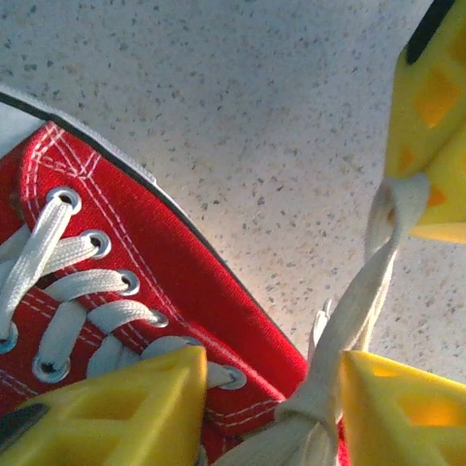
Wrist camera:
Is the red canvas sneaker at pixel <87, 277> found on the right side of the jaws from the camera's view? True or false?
False
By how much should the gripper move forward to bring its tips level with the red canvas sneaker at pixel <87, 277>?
2.3 cm
